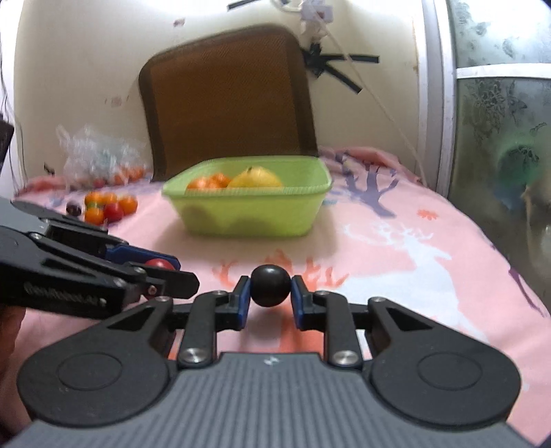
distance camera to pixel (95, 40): 18.1 in
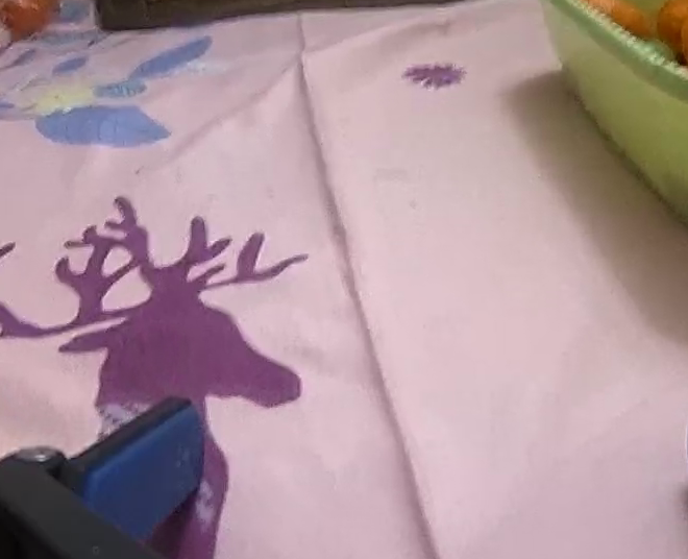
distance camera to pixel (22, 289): 8.4 in
